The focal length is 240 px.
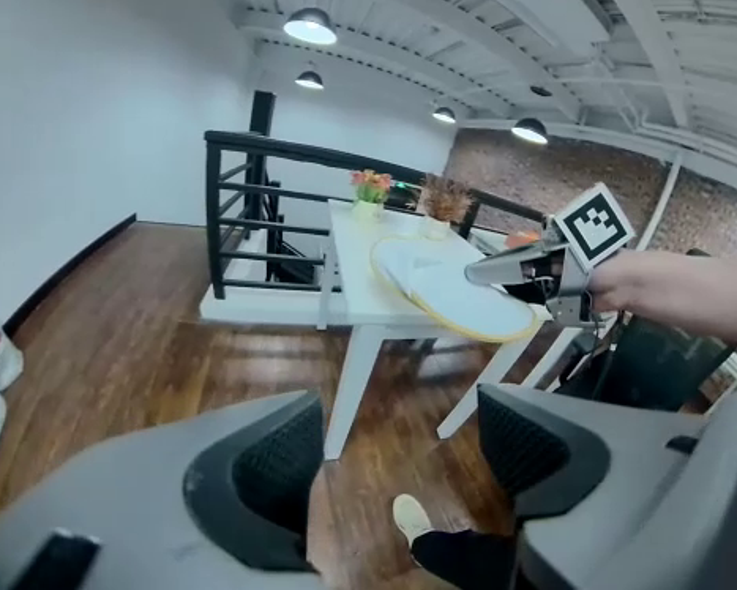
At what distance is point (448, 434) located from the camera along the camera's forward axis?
3.309 ft

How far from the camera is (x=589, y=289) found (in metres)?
0.196

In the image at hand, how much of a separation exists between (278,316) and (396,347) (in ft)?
2.523

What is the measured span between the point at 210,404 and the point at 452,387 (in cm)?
125.3

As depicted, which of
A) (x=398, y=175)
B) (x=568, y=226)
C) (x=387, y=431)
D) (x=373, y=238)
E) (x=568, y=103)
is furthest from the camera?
(x=568, y=103)

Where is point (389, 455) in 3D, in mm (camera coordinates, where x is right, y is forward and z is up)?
(76, 942, -699)

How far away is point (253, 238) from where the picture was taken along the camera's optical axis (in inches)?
84.47

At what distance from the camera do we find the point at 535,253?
22.7 cm

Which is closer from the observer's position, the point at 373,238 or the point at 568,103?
the point at 373,238

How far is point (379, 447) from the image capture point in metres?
0.967

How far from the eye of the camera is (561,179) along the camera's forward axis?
3592 millimetres

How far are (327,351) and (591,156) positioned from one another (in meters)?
5.483

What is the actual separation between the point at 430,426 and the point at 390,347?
54.4cm

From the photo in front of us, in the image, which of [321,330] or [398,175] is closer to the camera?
[398,175]

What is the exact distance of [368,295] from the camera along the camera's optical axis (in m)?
0.476

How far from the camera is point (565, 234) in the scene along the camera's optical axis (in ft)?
0.611

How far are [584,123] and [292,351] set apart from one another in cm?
594.7

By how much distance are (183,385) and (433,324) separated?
117.1cm

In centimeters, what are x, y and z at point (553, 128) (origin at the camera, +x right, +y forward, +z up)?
(384.0, 340.1, 346.2)

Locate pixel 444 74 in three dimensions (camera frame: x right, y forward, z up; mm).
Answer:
(1541, 3708, 4737)

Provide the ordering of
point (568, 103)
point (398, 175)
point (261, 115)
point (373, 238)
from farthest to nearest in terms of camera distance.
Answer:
point (568, 103)
point (261, 115)
point (398, 175)
point (373, 238)

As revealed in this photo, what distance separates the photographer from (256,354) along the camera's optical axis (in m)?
1.241

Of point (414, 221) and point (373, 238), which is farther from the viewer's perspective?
point (414, 221)
